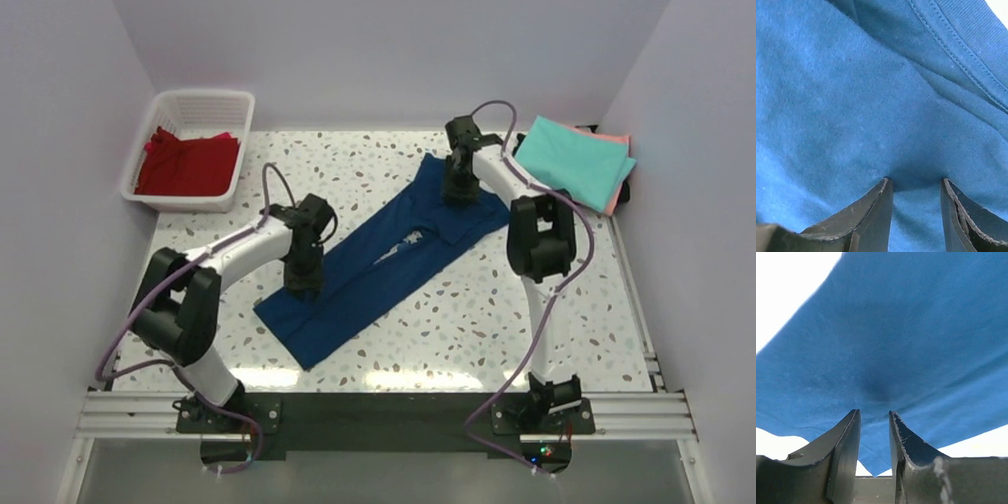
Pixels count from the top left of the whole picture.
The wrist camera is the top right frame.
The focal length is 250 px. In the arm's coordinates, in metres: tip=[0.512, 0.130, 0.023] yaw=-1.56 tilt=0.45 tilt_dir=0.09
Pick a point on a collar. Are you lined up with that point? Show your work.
Collar: at (1006, 87)
Going straight down, the gripper lands at: (915, 182)
Gap right in the image ~ 0.046 m
Gap up in the image ~ 0.058 m
Image right, in the arm's axes = (cos(yaw), sin(yaw)) = (cos(-1.56), sin(-1.56)) = (0.011, -1.000)
Image up, in the arm's axes = (-sin(yaw), cos(yaw)) = (1.000, 0.011)
Move = gap right * image right + gap up * image up = 0.046 * (0.011, -1.000) + 0.058 * (1.000, 0.011) = (0.059, -0.045) m
New position = tip + move = (0.512, 0.130) + (0.059, -0.045) = (0.571, 0.085) m
Length of the move = sqrt(0.059**2 + (-0.045)**2) = 0.074 m
Lined up (within 0.02 m)? 0.074 >= 0.02, so no
